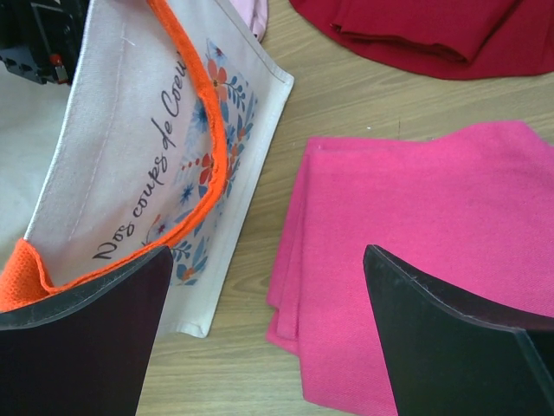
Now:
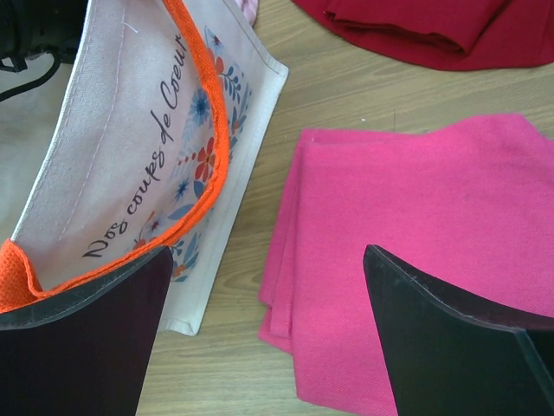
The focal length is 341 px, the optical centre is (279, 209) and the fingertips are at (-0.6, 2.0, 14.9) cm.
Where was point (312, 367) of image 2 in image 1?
[318, 368]
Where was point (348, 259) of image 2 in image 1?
[353, 262]
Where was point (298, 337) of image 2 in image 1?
[304, 339]
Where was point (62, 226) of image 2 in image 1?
[71, 227]
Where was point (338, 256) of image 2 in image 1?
[343, 260]
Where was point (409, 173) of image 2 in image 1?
[413, 179]
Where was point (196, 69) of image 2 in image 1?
[192, 79]
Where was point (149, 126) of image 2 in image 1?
[150, 133]
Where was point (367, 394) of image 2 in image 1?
[372, 396]
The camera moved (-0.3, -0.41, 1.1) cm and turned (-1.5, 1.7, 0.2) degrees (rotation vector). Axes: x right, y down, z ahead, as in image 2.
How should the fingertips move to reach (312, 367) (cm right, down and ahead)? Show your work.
Match in image 1: (318, 368)
Lens distortion: small
Corrected for the turn = (318, 368) rotated by (1.5, -1.7, -0.2) degrees = (308, 357)
Disparity in y = 357 − 367 = -10 px
Pixels from centre = 357 − 209 = 148 px
Depth = (focal length × move down − pixels from centre × move ahead) / disparity = (341 × (-0.41) − 148 × 1.1) / (-10) = (-139.81 − 162.8) / (-10) = -302.61 / (-10) = 30.3 cm
Right of the camera = (x − centre x) × depth / focal length = (312 − 279) × 30.3 / 341 = 2.9 cm
Down from the camera = (y − centre y) × depth / focal length = (367 − 209) × 30.3 / 341 = 14.0 cm
From the fingertips = (right, down, depth) − fingertips = (2.9, 14.0, 30.3) − (-0.6, 2.0, 14.9) = (3.5, 12.0, 15.4) cm
Would closing now pinch that exact spot? no
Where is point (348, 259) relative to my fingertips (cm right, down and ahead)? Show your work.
Match in image 1: (353, 262)
Lens distortion: small
Corrected for the turn = (353, 262) rotated by (1.5, -1.7, -0.2) degrees = (342, 252)
Disparity in y = 252 − 259 = -7 px, too small to triangulate
Depth by eye ≈ 31.6 cm
Right of the camera = (x − centre x) × depth / focal length = (348 − 279) × 31.6 / 341 = 6.4 cm
Down from the camera = (y − centre y) × depth / focal length = (259 − 209) × 31.6 / 341 = 4.6 cm
From the fingertips = (right, down, depth) − fingertips = (6.4, 4.6, 31.6) − (-0.6, 2.0, 14.9) = (7.0, 2.6, 16.7) cm
Would closing now pinch that exact spot? no
